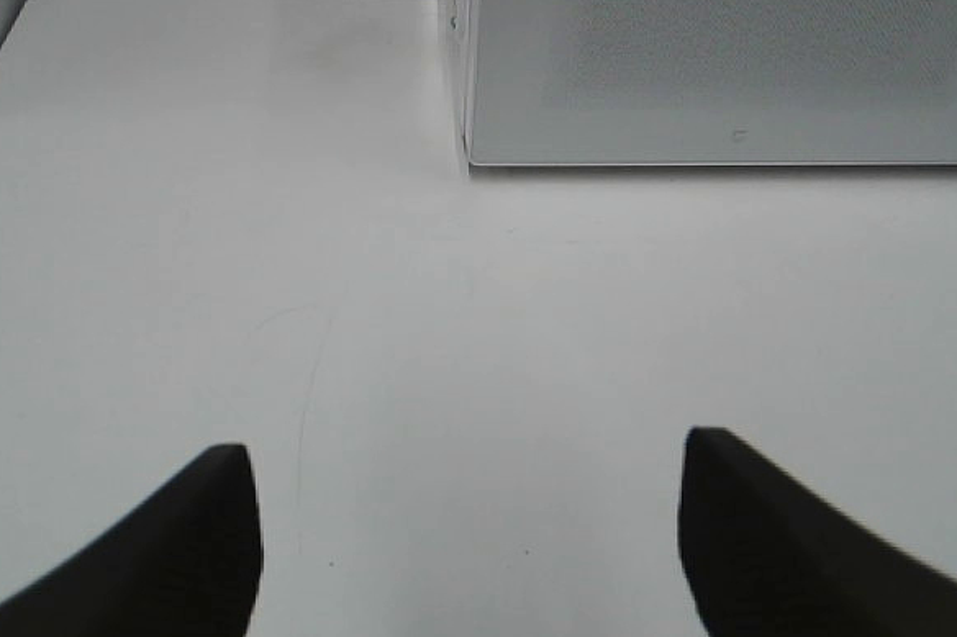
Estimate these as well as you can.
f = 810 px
1. From the tips of the fingers, how far forward along the approach axis is the microwave near (595, 58), in inches?
16.5 inches
2. how far should the hand go to the side and up or down to be in front of the microwave near (595, 58)
Measure in inches.
3.3 inches to the right and 1.6 inches up
